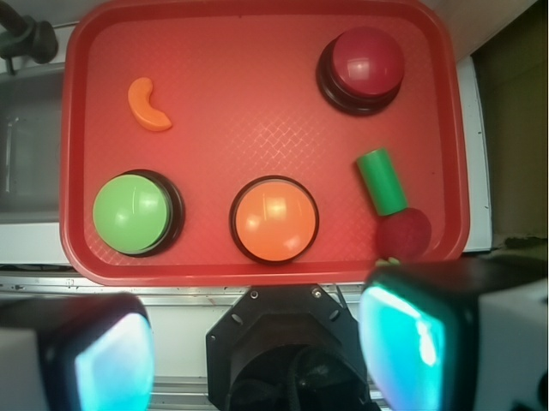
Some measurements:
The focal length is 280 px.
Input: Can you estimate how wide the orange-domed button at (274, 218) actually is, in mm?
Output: about 86 millimetres
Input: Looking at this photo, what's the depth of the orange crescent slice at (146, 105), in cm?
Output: about 29.8 centimetres
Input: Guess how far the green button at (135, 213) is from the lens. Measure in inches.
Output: about 10.7 inches
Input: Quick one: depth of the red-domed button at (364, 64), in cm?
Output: about 27.3 centimetres
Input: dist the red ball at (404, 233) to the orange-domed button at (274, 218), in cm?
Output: about 12.8 centimetres
